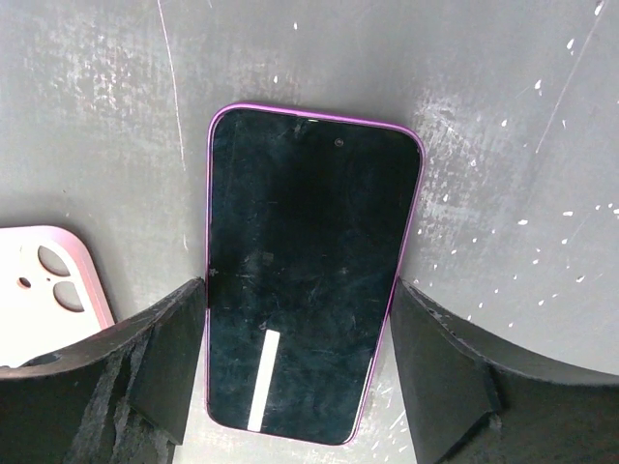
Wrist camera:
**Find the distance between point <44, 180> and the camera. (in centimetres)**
13.8 centimetres

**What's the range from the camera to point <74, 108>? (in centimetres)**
12.8 centimetres

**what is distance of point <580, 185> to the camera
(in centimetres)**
13.2 centimetres

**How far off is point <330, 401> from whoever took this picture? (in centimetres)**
16.7 centimetres

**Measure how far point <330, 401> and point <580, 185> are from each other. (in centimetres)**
13.0 centimetres

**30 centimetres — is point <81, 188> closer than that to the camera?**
yep

